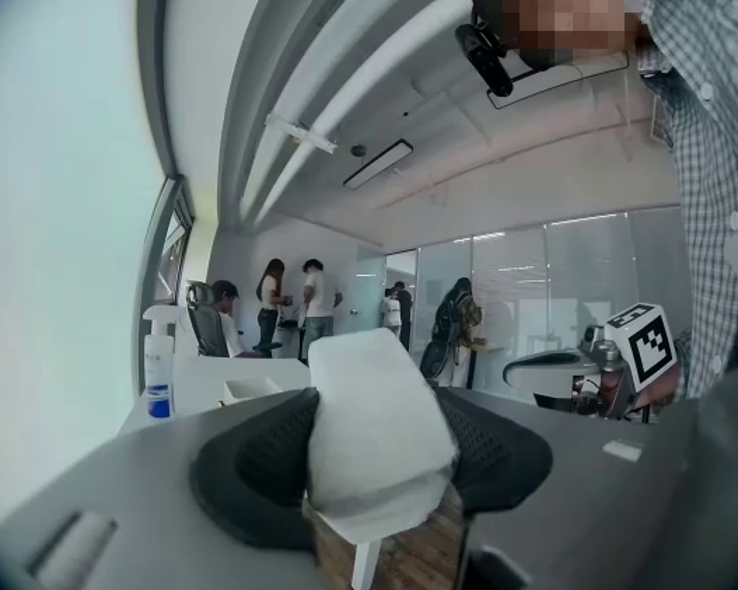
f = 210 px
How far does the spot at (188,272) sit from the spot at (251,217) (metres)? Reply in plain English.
Going straight from the spot at (251,217) to the spot at (188,272) covers 1.02 meters.
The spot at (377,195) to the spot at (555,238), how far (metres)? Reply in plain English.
Straight-line distance, the spot at (377,195) to the spot at (555,238): 3.24 meters.
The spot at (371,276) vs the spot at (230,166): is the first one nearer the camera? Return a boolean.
false
